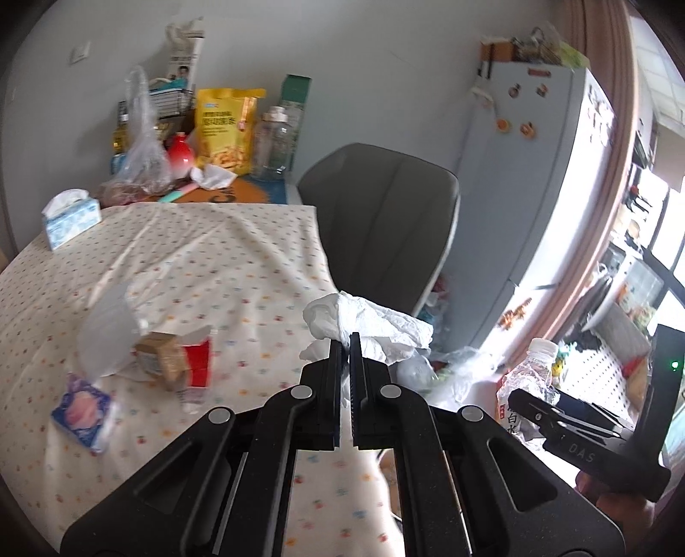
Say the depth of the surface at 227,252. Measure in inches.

14.9 in.

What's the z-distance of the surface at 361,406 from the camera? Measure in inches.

2.9 in.

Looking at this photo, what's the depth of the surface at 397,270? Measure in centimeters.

65.8 cm.

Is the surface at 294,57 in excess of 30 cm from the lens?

Yes.

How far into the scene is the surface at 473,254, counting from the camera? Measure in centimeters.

100.8 cm.

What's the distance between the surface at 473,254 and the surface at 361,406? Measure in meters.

1.089 m.

